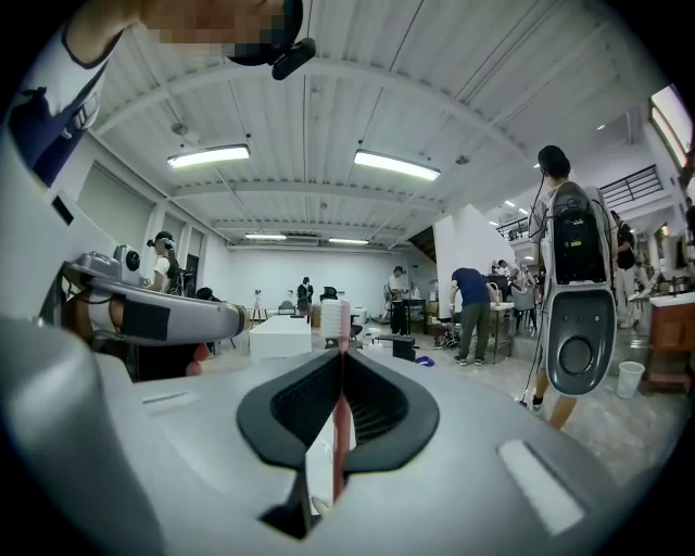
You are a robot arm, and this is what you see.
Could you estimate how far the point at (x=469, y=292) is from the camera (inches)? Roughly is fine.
76 inches
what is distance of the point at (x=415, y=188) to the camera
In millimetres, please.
2745 millimetres
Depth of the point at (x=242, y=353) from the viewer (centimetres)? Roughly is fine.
242 centimetres
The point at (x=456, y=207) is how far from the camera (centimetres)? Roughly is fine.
280 centimetres
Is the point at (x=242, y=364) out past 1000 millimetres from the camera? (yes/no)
yes
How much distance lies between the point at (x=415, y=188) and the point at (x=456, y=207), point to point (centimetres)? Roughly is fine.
96 centimetres
